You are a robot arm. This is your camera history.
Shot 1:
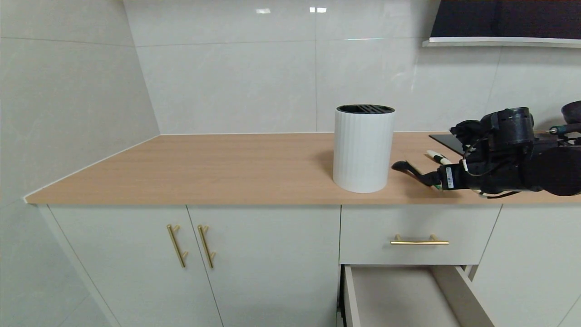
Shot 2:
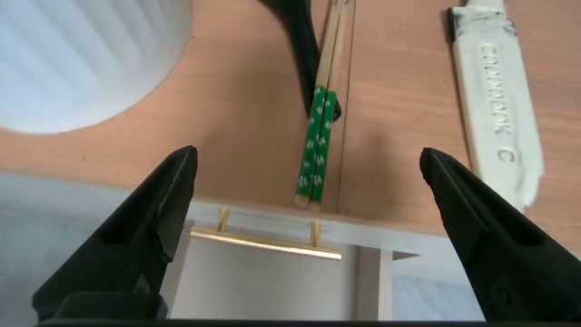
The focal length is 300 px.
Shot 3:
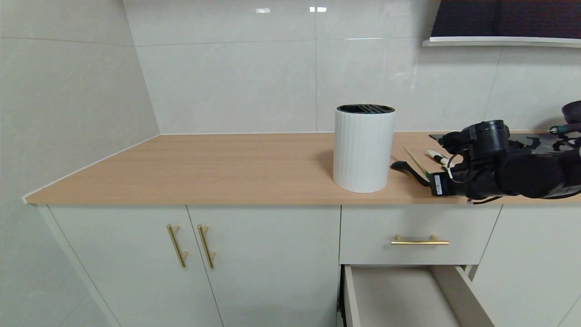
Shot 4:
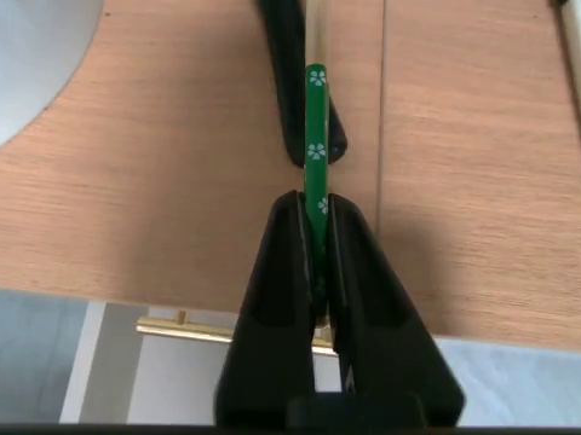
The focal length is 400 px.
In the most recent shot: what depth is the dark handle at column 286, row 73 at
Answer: Roughly 14.6 cm.
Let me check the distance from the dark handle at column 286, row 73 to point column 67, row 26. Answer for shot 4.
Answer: Roughly 8.6 cm.
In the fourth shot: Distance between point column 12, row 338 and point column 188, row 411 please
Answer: Roughly 56.5 cm.
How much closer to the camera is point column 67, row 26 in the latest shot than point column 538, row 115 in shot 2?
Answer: 3.5 cm.
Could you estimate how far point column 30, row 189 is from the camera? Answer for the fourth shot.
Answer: Roughly 13.1 cm.
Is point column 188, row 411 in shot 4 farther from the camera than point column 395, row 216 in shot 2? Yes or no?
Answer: Yes.
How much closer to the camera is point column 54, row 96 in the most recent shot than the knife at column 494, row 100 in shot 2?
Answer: 4.0 cm.
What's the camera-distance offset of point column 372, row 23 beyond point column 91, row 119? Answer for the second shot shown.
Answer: Roughly 3.2 cm.
